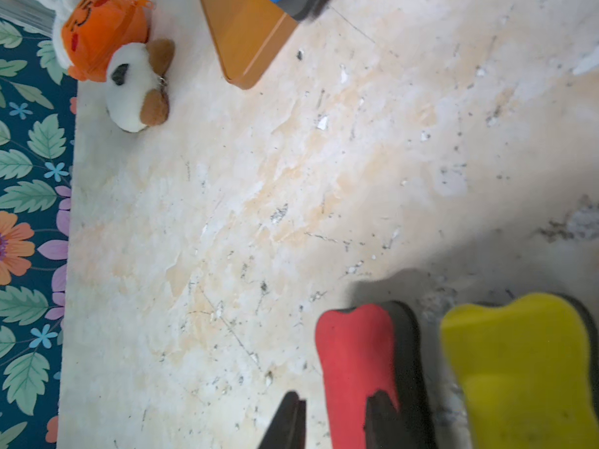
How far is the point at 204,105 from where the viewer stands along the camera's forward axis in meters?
0.261

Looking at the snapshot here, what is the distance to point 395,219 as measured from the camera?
0.136 metres

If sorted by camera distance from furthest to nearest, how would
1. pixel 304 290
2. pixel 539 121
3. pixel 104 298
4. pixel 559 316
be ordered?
pixel 104 298, pixel 304 290, pixel 539 121, pixel 559 316

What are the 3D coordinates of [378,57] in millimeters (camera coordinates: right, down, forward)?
(37, -72, 150)

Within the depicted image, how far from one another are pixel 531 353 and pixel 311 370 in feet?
0.331

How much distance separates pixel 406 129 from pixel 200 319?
0.181 metres

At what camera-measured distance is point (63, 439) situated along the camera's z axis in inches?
16.98

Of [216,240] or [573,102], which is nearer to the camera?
[573,102]

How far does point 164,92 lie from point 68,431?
391 mm

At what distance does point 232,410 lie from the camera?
0.659 feet

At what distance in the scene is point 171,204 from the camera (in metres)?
0.285

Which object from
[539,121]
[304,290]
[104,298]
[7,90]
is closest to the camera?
[539,121]

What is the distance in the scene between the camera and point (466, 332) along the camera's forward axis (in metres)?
0.095

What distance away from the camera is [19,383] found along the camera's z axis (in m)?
0.515

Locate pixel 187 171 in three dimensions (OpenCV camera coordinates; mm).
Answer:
(-88, -40, 270)

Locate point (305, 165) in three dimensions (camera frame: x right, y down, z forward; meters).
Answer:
(0.004, -0.029, 0.177)

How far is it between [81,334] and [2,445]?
8.92 inches

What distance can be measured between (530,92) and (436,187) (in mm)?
42

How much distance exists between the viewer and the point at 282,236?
0.184 m

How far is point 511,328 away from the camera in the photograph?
0.284 feet

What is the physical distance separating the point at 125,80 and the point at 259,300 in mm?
233

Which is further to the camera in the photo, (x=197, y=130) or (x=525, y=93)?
(x=197, y=130)

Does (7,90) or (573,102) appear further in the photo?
(7,90)
